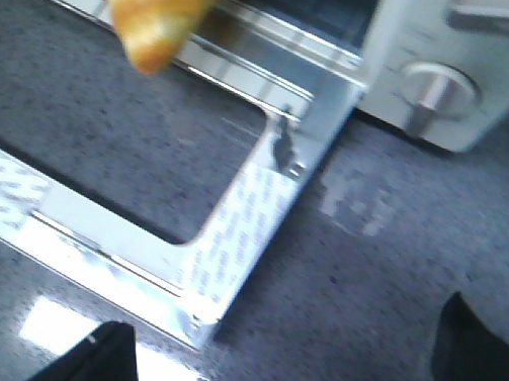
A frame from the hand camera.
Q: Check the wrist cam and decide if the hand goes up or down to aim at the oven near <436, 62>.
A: up
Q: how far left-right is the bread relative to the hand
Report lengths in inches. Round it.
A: left 2 inches
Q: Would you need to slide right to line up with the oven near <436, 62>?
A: yes
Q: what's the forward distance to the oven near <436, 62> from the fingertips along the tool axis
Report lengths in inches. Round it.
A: 5 inches
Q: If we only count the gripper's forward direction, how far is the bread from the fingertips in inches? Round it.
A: 5 inches
